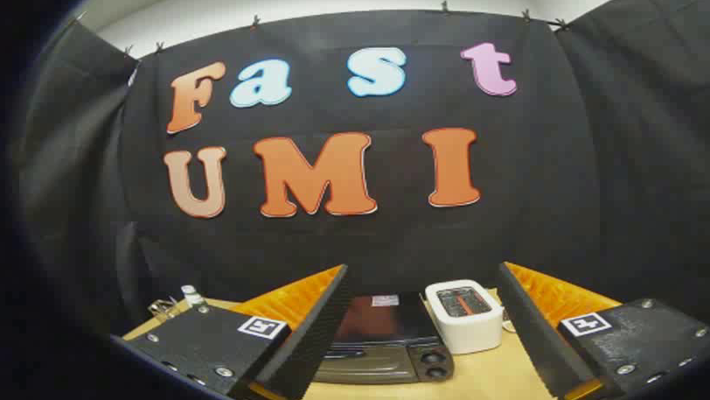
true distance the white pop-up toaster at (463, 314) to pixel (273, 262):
683 mm
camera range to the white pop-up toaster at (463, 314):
501 mm
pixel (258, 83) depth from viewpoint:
948 mm
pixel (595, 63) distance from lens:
731 mm
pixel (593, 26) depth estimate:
674 mm
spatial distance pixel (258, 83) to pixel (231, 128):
211 mm
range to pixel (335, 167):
929 mm
